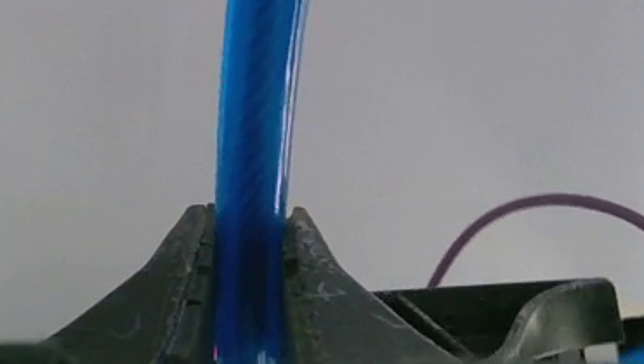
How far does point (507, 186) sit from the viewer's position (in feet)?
2.680

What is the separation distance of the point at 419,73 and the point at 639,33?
0.224 meters

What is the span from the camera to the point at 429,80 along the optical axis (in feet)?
2.523

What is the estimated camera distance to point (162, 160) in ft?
2.562

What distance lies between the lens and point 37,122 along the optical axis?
751 millimetres

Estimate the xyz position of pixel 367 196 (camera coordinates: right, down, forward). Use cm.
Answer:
(4.6, 1.4, 80.8)

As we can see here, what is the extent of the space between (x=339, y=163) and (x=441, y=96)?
12.6 centimetres

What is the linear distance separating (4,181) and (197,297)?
746 millimetres

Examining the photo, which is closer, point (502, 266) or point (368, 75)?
point (368, 75)

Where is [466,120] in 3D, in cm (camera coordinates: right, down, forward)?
(14.7, -6.5, 78.7)

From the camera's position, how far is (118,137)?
30.22 inches

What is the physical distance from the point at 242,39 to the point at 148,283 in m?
0.037

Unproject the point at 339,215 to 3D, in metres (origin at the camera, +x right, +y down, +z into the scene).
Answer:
(0.016, 0.035, 0.812)

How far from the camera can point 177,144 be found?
0.776 metres

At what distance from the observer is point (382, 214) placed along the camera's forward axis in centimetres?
81.6

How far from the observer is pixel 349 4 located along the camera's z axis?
0.737 m

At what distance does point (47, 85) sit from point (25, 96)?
0.086ft

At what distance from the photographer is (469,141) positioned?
79.5 cm

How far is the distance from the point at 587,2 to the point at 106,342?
76.0 centimetres
